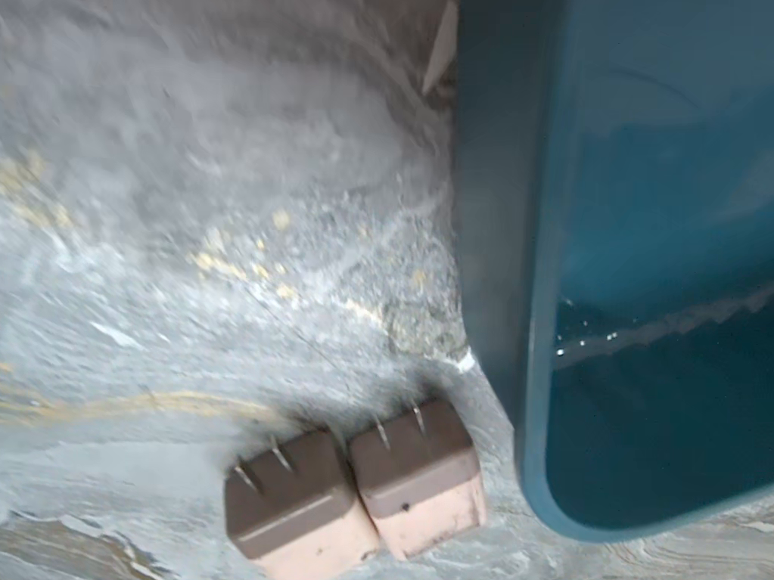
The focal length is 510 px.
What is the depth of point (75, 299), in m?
0.131
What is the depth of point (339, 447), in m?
0.181
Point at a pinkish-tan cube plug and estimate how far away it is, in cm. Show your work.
Pixel: (297, 525)
Opposite edges: (235, 544), (354, 486)
Size in the image = sqrt((354 - 235)**2 + (544 - 486)**2) = 132 px
True size ~ 4.2 cm
Depth = focal length * true size / size in the image = 510 * 4.2 / 132 = 16.2 cm
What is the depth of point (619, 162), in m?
0.150
